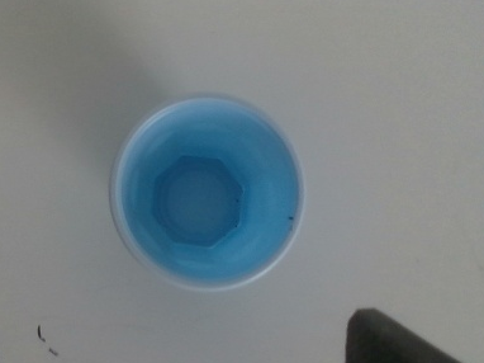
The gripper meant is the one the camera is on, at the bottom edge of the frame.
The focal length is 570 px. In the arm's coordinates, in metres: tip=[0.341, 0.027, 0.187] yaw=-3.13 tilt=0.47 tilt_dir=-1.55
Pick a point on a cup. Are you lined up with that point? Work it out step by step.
Cup: at (205, 185)
Where the gripper would land: (172, 302)
Gap right in the picture ≈ 0.020 m
Gap up in the picture ≈ 0.057 m
Picture right, in the arm's axes = (cos(yaw), sin(yaw)) = (cos(-3.13), sin(-3.13)) = (-1.000, -0.012)
Picture up, in the arm's axes = (-sin(yaw), cos(yaw)) = (0.012, -1.000)
Move = gap right · picture right + gap up · picture up = 0.020 · (-1.000, -0.012) + 0.057 · (0.012, -1.000) = (-0.019, -0.057) m
New position = tip + move = (0.341, 0.027) + (-0.019, -0.057) = (0.322, -0.030) m
Distance to move = √((-0.019)² + (-0.057)²) = 0.060 m
Lined up (within 0.02 m)? 0.060 ≥ 0.02, so no
